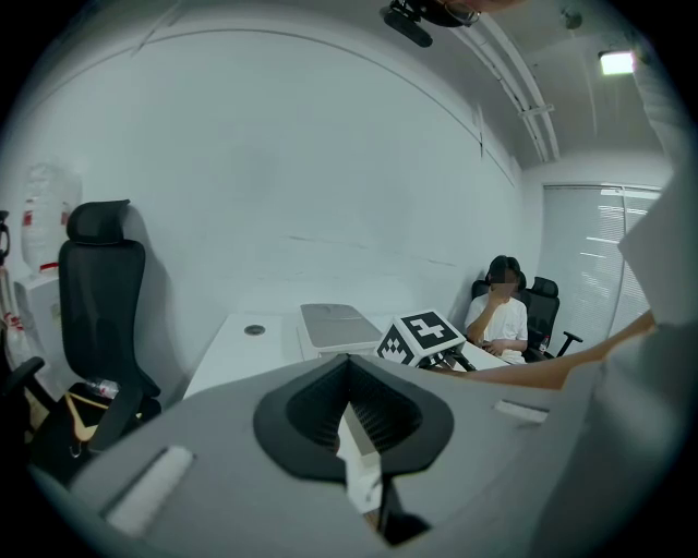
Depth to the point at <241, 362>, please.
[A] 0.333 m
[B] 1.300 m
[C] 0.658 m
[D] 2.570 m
A
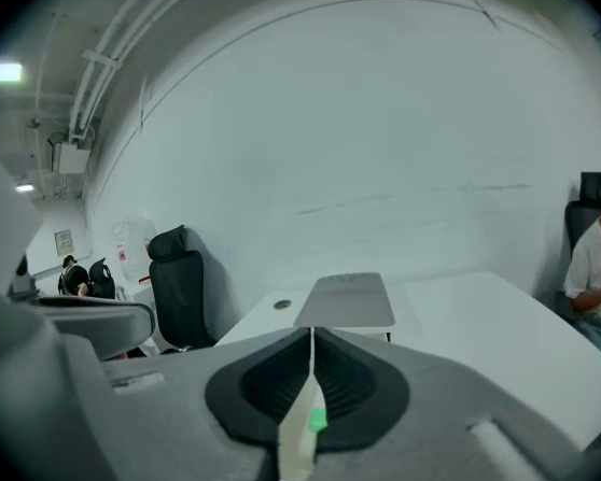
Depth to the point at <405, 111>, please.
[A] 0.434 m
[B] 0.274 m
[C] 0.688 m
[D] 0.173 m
A
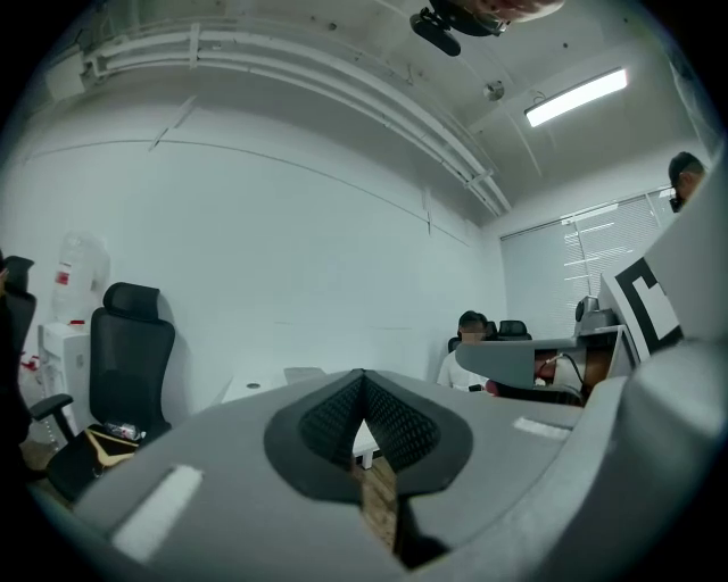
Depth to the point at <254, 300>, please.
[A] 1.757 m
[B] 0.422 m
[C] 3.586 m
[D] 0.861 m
D
